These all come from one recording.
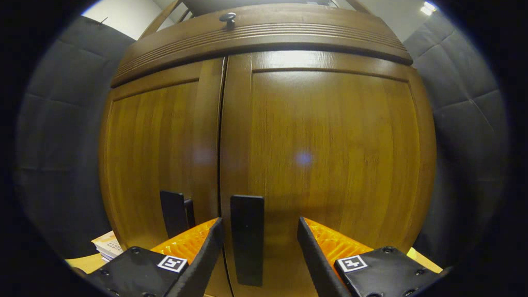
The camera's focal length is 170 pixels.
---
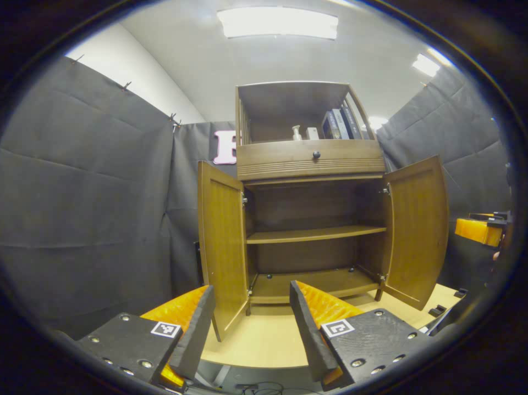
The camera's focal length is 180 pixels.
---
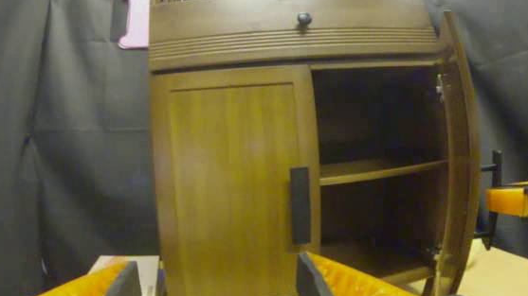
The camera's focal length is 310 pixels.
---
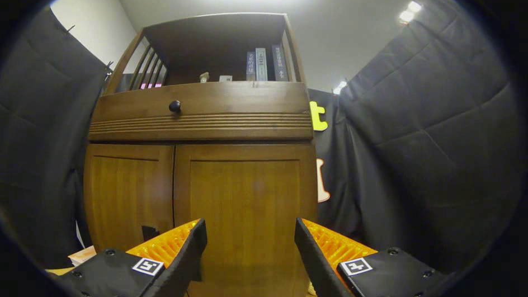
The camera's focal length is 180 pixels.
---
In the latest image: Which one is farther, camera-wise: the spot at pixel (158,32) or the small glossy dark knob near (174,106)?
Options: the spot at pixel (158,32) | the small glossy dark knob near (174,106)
the spot at pixel (158,32)
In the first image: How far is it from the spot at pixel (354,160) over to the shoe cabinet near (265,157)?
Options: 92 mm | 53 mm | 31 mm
92 mm
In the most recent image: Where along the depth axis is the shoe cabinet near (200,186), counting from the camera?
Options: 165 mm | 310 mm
310 mm
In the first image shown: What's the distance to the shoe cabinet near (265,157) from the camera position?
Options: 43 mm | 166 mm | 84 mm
166 mm
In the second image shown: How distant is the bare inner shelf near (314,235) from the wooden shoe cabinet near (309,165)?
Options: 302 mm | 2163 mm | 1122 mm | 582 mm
302 mm
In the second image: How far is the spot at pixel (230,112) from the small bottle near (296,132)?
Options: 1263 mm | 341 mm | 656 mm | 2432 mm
2432 mm
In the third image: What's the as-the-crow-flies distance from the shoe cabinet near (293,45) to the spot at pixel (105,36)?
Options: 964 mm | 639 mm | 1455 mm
964 mm
